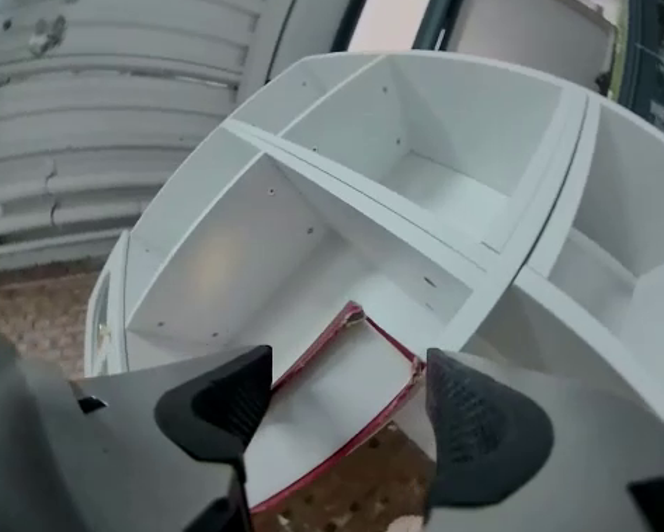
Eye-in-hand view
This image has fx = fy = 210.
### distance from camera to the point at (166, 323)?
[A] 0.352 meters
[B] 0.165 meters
A

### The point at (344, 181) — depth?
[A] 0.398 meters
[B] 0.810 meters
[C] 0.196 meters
C

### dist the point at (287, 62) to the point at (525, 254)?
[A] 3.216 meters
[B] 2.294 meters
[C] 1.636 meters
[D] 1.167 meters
C

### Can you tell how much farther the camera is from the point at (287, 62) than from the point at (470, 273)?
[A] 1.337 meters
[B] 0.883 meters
B

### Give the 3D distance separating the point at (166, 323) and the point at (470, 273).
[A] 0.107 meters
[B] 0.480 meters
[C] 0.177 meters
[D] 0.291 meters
B

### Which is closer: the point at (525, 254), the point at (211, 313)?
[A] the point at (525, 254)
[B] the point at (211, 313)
A

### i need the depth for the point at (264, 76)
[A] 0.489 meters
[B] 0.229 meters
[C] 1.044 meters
C

